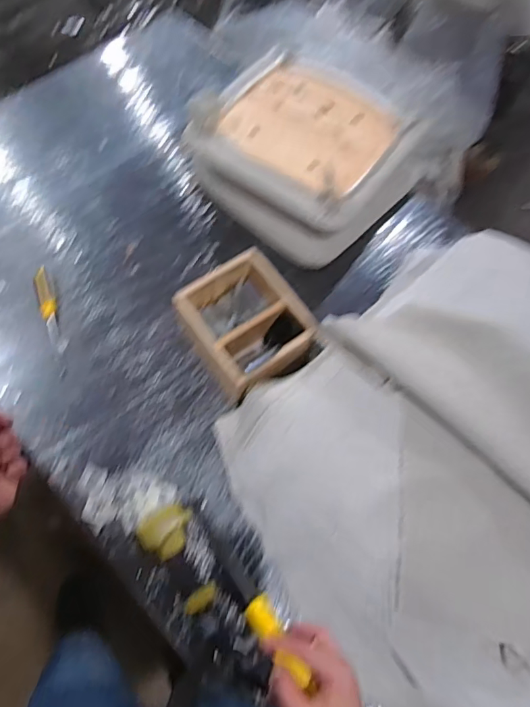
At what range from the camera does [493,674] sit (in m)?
0.658

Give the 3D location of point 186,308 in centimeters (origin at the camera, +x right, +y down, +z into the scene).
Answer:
(-14.9, -8.4, 87.8)

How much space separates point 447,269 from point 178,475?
0.609 meters

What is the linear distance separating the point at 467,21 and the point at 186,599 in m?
2.056

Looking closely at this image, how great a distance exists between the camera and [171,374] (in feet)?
3.115

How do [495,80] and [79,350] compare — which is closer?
[79,350]

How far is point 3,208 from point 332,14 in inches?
58.87

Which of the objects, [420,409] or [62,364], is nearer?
[420,409]

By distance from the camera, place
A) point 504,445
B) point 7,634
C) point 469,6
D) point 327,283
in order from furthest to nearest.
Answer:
point 469,6, point 7,634, point 327,283, point 504,445

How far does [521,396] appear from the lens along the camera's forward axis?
2.338ft

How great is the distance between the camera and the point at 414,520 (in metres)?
0.696

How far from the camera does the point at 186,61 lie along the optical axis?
1.269m

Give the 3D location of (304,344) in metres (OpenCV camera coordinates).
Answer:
(0.071, -0.018, 0.859)

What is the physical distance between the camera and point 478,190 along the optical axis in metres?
2.131

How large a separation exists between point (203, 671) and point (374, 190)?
0.944m

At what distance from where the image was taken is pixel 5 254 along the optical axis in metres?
1.026

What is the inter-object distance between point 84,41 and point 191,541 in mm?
1815

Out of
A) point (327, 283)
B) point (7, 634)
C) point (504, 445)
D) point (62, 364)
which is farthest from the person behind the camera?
point (7, 634)

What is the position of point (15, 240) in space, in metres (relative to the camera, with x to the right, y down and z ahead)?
(-0.573, -0.260, 1.037)

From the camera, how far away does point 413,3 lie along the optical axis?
1738 millimetres

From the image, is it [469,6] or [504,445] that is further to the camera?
[469,6]

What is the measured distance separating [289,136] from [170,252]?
37.4 cm

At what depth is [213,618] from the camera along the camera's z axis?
0.791 m
